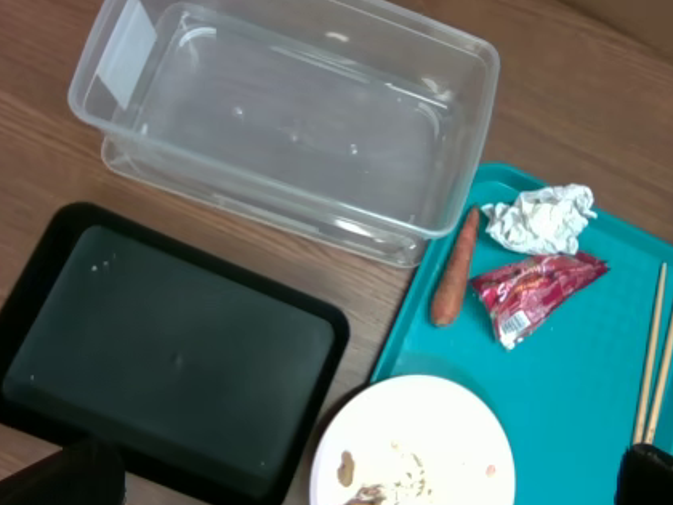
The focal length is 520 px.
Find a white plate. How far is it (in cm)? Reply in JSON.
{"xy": [419, 414], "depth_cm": 47.9}
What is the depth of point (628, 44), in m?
0.601
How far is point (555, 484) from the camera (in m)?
0.493
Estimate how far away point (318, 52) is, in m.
0.523
